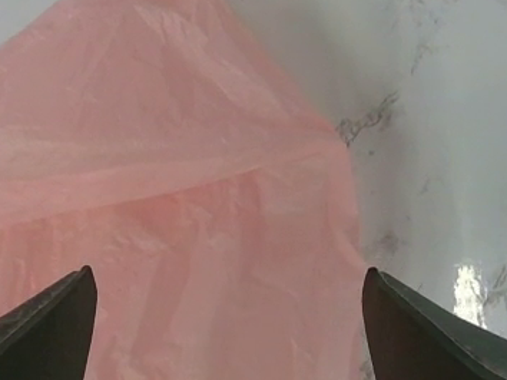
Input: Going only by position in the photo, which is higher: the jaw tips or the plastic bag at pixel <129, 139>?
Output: The plastic bag at pixel <129, 139>
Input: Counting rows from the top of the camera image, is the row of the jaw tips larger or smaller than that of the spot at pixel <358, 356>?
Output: Smaller
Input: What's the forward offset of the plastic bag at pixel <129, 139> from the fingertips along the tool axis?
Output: Roughly 3.9 in
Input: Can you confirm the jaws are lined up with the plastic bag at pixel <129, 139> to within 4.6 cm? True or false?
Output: False
